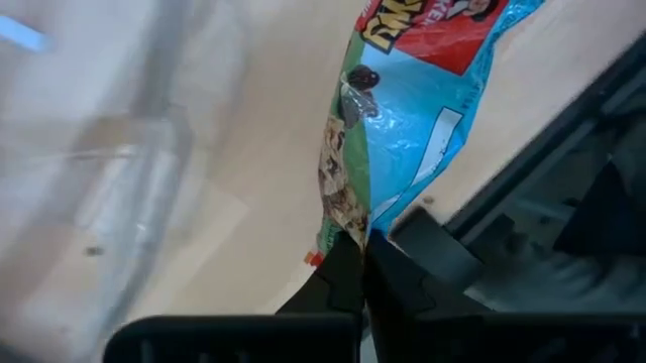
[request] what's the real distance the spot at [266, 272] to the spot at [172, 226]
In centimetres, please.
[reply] That's roughly 6.2 centimetres.
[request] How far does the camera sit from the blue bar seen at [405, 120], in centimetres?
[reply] About 8.5 centimetres from the camera.
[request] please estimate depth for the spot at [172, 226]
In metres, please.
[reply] It's about 0.187 metres away.
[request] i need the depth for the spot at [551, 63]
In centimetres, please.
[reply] 15.4 centimetres from the camera.
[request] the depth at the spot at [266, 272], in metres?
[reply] 0.200 metres from the camera.
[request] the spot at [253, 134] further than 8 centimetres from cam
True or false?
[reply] true
